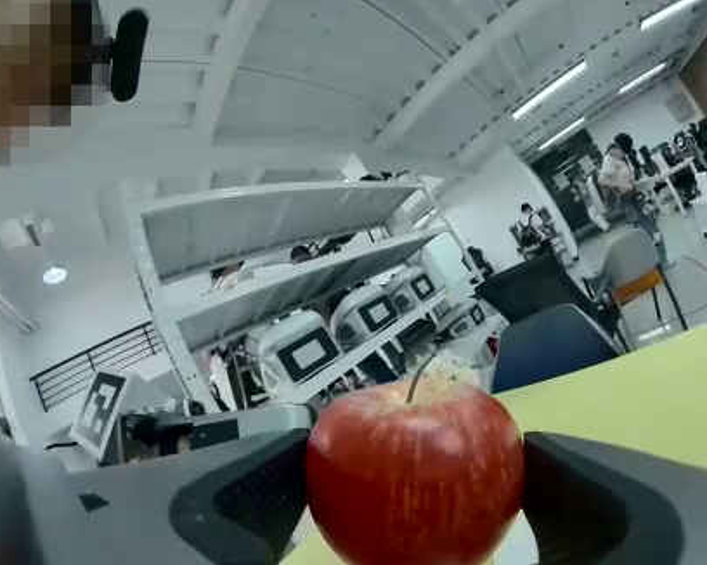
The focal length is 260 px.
how about the red apple at (413, 480), is it farther than 0.079 m from the camera
Nope
So how far away from us is the spot at pixel (397, 87) in this picture?
2.29 m
What is the direct line distance between the spot at pixel (364, 491) and the spot at pixel (439, 137)?
4.30 m
How far away does the spot at pixel (404, 257) sit from the point where this was shot?
2.20 m
Length of the straight line joining the spot at pixel (404, 257) and the red apple at (413, 480)?
2.21 m
The spot at pixel (616, 309) — depth?
0.98 m
Estimate how far from the lens the spot at pixel (364, 491) is.
0.06 m
